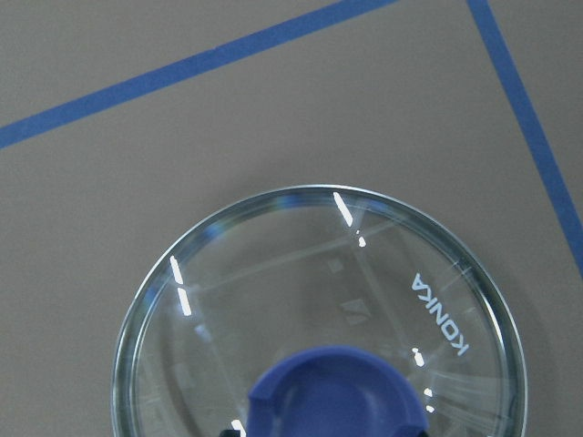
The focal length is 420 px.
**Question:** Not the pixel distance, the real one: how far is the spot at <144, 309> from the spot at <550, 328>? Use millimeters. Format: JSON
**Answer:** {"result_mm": 197}

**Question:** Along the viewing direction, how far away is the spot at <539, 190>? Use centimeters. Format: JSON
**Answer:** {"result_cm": 21.1}

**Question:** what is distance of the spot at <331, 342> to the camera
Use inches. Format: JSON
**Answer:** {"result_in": 8.0}

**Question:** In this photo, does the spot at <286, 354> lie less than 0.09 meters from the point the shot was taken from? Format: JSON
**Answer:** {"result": false}

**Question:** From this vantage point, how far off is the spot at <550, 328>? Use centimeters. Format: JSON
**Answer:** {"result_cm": 20.8}

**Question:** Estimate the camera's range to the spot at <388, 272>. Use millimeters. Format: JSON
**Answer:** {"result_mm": 201}

